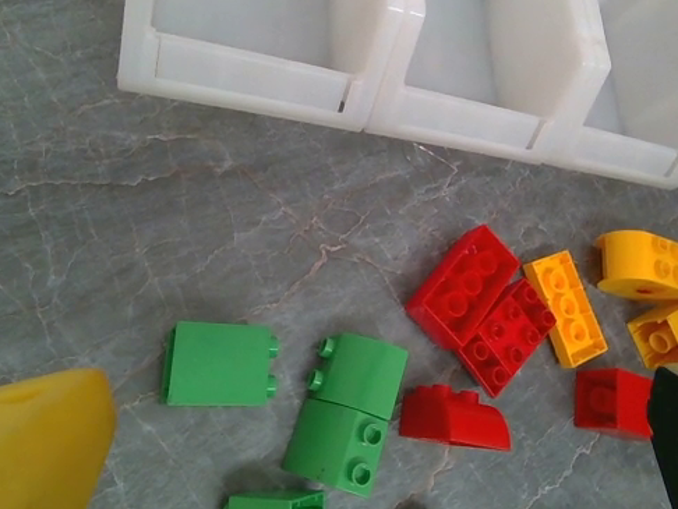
Does nudging the green block at (216, 363) toward the left edge of the picture mean closing in on the green brick at (338, 441) sideways?
no
Scanning this photo from bottom to top, which do you reach first, the green brick at (338, 441) or the green block at (216, 363)?
the green brick
Moving a pointer rightward across the image, is the green brick at (338, 441) reached after the green block at (216, 363)?
yes
